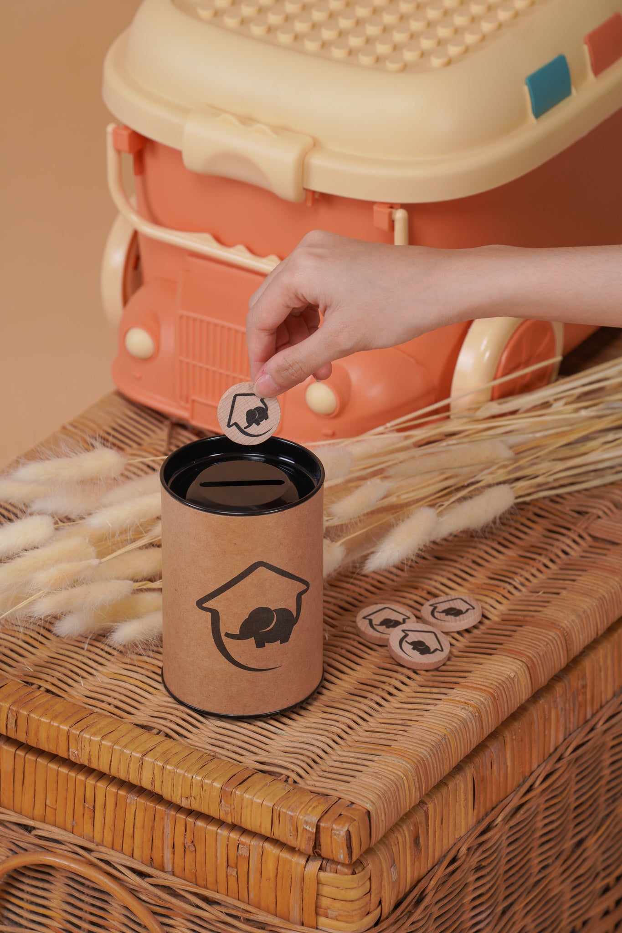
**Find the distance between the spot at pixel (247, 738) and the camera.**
Around 81.4cm.

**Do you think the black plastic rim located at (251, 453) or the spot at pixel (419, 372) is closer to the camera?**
The black plastic rim located at (251, 453).

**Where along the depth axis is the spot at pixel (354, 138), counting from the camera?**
Around 94.5cm.

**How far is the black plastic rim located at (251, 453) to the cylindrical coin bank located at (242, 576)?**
Around 7.9cm.

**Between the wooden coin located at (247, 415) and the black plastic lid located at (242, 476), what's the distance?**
Around 3.0cm.

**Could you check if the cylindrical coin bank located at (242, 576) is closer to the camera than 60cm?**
No.

